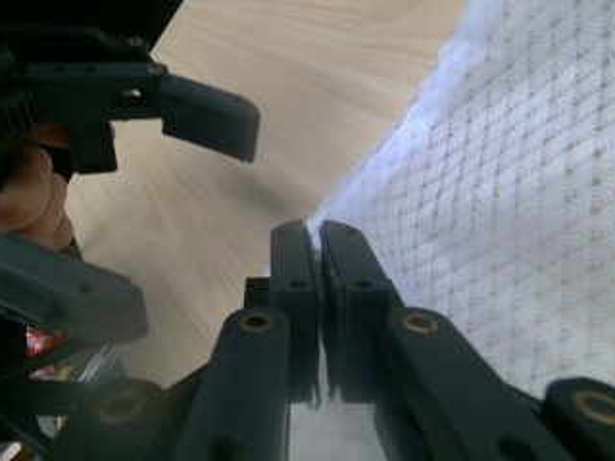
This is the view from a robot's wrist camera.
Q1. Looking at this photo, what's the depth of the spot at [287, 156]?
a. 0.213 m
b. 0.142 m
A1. a

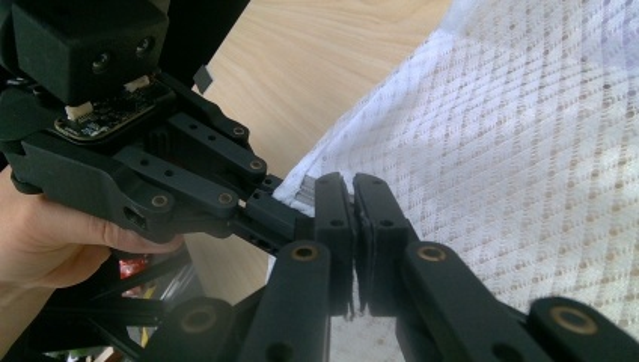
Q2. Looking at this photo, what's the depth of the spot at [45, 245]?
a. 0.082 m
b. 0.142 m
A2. b

